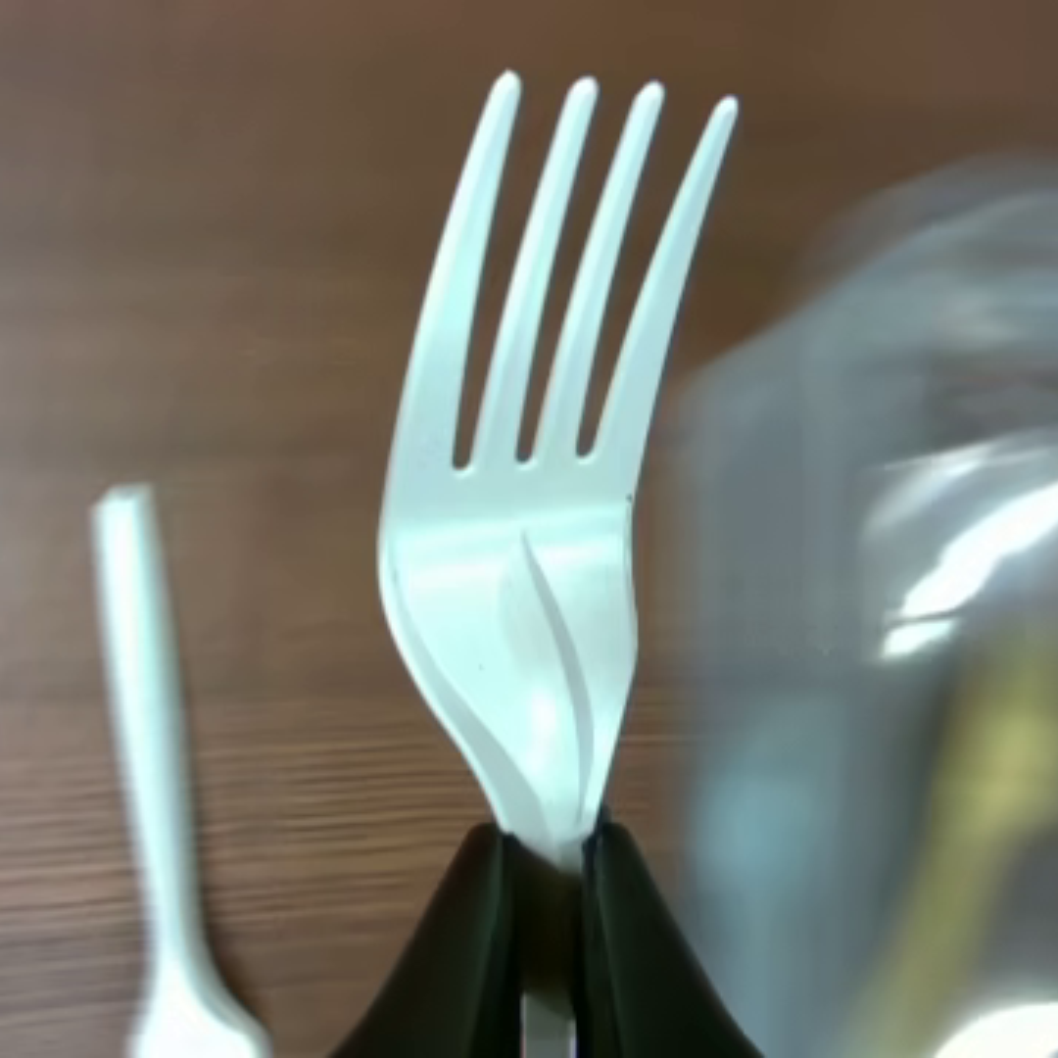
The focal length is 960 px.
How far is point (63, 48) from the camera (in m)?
0.21
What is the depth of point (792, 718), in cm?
24.7
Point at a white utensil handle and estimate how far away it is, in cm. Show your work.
Position in the image: (133, 592)
Edge pixels: (119, 486), (178, 964)
Apparent span = sqrt((178 - 119)**2 + (964 - 486)**2) = 482 px
Actual span ~ 10.8 cm
Depth = focal length * actual span / apparent span = 960 * 10.8 / 482 = 21.5 cm
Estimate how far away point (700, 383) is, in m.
0.24
